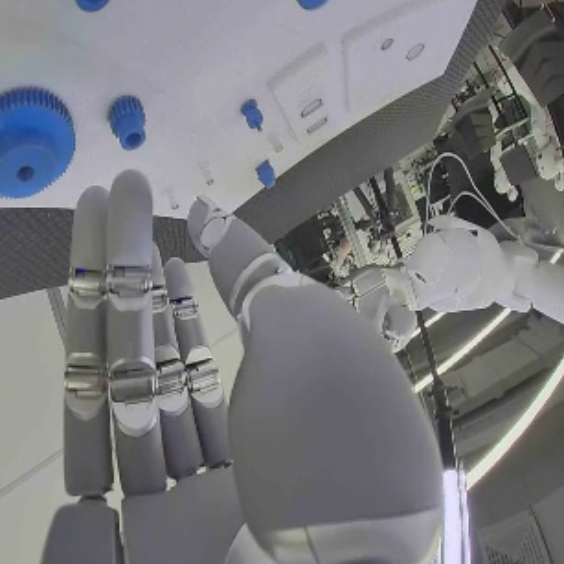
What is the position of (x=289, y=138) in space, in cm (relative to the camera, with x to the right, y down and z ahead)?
(1.1, -13.3, 27.5)

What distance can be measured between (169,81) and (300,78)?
0.357ft

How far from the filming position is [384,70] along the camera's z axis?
0.221m

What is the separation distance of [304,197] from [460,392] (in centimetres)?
397.6

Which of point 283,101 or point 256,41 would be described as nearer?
point 256,41

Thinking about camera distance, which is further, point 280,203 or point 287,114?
point 280,203

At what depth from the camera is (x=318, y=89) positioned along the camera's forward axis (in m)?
0.210

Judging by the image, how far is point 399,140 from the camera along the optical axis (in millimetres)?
483

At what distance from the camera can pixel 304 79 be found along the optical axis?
0.627 ft

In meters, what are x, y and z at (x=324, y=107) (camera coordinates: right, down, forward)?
(0.047, -0.146, 0.240)

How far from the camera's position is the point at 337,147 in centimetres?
37.8

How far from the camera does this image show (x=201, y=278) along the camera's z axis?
126.4 centimetres

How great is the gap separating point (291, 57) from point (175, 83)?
8.8 centimetres

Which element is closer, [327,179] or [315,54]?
[315,54]

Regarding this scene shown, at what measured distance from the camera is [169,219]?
29.2 centimetres

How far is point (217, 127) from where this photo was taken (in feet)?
0.642

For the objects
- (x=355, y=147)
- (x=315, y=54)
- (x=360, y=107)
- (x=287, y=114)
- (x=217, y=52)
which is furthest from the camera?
(x=355, y=147)

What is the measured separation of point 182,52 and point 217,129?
8.3 centimetres

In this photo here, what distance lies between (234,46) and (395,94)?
0.810ft

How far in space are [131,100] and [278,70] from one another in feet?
0.360

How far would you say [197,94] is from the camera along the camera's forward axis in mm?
151

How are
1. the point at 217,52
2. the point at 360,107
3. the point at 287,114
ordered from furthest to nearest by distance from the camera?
the point at 360,107 > the point at 287,114 > the point at 217,52

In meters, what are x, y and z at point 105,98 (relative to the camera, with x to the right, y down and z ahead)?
(-0.096, -0.088, 0.106)
